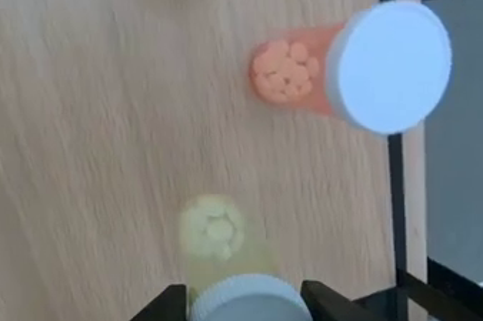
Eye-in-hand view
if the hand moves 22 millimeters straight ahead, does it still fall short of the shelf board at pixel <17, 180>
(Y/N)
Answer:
Y.
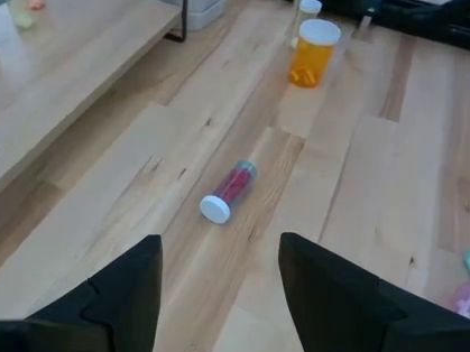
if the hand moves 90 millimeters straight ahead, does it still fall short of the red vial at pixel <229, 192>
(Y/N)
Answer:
Y.
